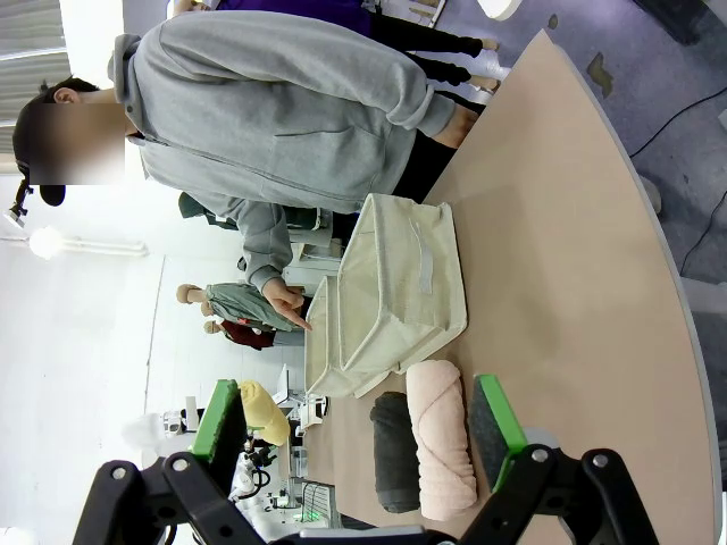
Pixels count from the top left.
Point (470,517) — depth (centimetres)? Approximately 48.8 cm.
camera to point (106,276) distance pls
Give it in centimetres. 432.8 cm, roughly.
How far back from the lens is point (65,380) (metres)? Point (65,380) sits about 3.578 m away.
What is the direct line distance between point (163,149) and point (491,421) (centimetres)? 75.1 cm
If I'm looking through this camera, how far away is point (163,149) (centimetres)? Close to 67.2 cm.
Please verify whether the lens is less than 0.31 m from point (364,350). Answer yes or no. no
